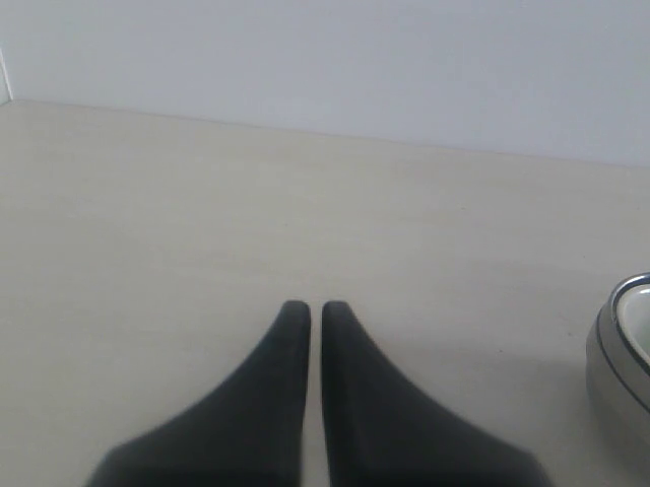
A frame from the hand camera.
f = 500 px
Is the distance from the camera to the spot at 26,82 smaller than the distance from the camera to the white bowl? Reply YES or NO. NO
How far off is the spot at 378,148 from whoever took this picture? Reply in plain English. Looks like 65.7 cm.
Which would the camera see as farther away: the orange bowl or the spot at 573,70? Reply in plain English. I don't see any orange bowl in this image.
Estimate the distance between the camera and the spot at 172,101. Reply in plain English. Estimated at 67.6 cm.
